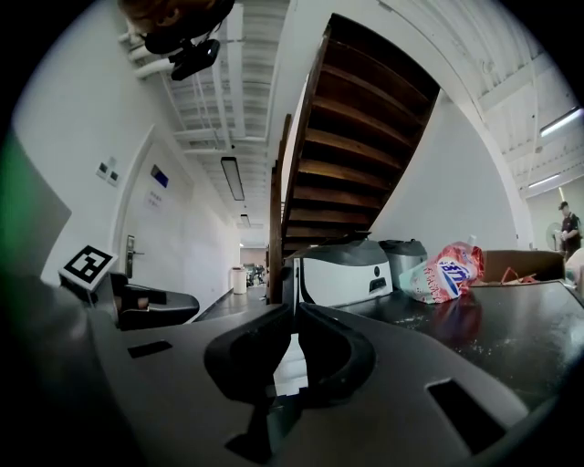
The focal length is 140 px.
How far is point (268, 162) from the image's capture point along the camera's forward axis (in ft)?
6.72

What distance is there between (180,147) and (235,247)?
12.728ft

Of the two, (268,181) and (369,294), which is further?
(268,181)

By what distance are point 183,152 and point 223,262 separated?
3.03m

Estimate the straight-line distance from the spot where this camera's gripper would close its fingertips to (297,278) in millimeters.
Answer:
735

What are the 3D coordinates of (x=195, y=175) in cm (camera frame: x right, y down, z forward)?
(-163.4, -95.2, 193.5)

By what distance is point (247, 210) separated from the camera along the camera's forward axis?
439.9cm

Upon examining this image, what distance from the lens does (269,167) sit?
229.9cm

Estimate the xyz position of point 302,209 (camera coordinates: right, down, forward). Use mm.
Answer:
(106, -284, 1675)

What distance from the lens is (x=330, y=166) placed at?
1.32 meters

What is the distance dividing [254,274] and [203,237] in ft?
9.65

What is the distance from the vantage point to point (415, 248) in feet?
3.16

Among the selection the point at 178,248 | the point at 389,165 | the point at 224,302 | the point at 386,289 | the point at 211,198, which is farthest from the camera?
the point at 224,302

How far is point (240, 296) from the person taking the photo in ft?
13.24

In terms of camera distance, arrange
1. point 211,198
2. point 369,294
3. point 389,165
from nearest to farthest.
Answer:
point 369,294 → point 389,165 → point 211,198

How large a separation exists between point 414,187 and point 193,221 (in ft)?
10.27

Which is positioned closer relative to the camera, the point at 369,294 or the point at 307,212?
the point at 369,294

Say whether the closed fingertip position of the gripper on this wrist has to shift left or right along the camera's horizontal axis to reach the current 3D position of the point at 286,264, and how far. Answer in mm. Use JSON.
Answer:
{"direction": "left", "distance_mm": 50}

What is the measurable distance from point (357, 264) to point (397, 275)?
0.66 metres

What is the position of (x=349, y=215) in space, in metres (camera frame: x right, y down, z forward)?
(0.787, -0.237, 1.859)

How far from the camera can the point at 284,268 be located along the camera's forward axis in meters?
1.03

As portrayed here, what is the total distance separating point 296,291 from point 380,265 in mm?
506

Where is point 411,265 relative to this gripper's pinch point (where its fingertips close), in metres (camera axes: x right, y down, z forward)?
(0.955, 0.215, 0.793)

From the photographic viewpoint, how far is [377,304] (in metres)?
0.38

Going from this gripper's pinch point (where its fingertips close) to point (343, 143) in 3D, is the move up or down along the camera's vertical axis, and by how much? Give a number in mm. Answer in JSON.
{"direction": "up", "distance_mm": 888}

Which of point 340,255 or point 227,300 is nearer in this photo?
point 340,255

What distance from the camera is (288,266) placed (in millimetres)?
948
